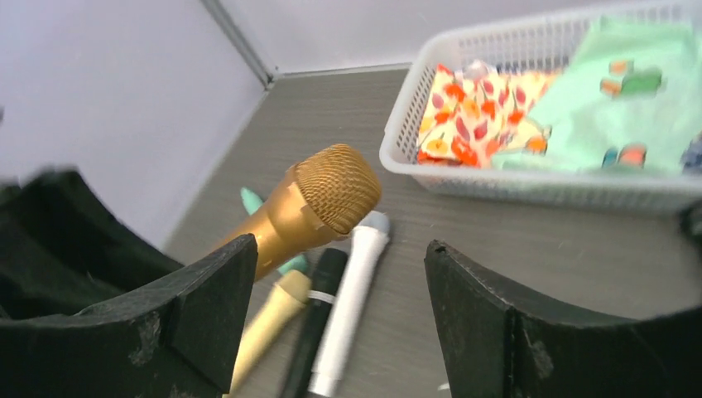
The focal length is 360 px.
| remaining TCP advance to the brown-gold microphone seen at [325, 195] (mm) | 28 |
